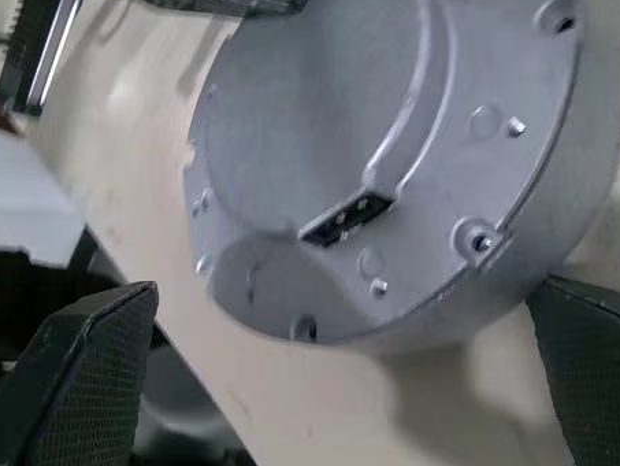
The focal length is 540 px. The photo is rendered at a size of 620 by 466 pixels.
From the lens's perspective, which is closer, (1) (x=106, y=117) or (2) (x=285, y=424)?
(2) (x=285, y=424)

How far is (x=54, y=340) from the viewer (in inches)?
2.69

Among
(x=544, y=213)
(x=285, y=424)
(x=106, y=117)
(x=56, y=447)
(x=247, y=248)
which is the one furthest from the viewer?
(x=106, y=117)

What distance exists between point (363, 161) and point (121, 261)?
0.152m

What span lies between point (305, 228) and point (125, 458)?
0.050 metres

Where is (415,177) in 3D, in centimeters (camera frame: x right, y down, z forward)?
(1.8, -0.9, 9.2)

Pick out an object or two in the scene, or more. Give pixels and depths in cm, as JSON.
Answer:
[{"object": "thick cap", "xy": [370, 152], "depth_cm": 9.3}]

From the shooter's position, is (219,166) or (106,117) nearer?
(219,166)

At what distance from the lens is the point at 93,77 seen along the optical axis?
0.870 feet

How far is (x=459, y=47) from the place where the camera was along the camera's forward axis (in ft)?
0.299

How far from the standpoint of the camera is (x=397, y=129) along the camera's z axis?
3.59 inches

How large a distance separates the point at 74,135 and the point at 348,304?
22.2 cm

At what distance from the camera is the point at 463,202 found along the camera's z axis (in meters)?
0.085

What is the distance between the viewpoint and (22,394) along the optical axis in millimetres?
60

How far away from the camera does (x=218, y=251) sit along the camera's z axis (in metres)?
0.120

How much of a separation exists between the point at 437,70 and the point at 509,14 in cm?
1.4

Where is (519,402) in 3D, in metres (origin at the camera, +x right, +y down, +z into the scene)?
(0.041, 0.033, 0.105)

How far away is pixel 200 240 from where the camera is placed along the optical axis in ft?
0.411
